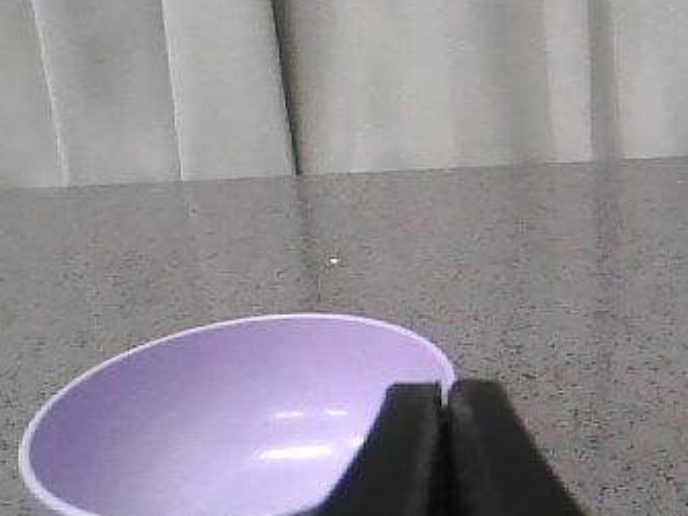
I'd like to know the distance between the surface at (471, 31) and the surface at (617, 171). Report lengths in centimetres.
15.5 centimeters
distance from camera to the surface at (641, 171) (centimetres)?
73.5 centimeters
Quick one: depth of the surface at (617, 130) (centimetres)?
77.5 centimeters
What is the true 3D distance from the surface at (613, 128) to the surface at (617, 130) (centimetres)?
0.4 centimeters
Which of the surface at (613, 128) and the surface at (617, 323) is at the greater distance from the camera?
The surface at (613, 128)
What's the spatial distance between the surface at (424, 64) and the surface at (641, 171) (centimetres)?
18.7 centimeters
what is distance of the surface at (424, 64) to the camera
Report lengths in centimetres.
78.2 centimeters
